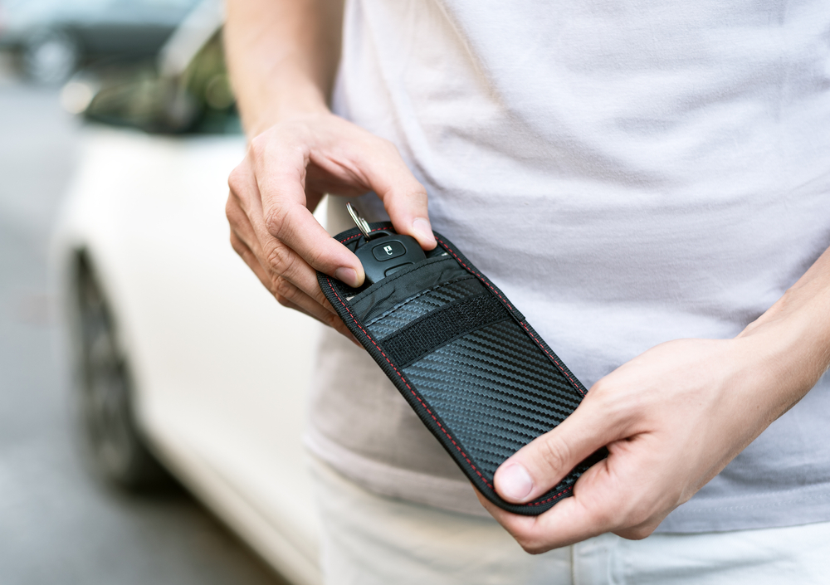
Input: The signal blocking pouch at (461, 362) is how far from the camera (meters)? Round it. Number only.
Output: 0.46
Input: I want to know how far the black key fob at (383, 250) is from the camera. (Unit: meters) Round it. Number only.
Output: 0.47
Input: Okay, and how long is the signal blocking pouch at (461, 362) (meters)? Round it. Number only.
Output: 0.14
